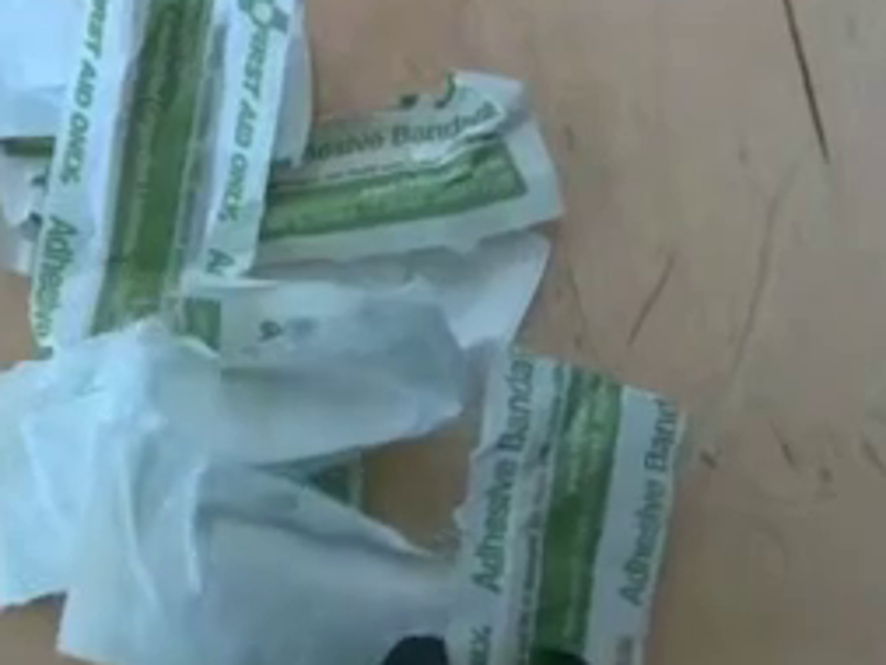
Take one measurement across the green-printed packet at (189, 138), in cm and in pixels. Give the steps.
Actual size ≈ 2.1 cm
Edges: (65, 116), (272, 153)
Size in the image = sqrt((272 - 65)^2 + (153 - 116)^2) = 210 px
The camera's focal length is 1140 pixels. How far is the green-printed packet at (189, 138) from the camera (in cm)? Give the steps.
Distance from the camera = focal length * actual size / size in the image = 1140 * 2.1 / 210 = 11.4 cm
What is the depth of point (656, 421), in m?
0.12
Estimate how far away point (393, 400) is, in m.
0.11
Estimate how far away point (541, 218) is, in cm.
11.7
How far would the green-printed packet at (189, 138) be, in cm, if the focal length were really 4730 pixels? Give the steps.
Distance from the camera = focal length * actual size / size in the image = 4730 * 2.1 / 210 = 47.3 cm
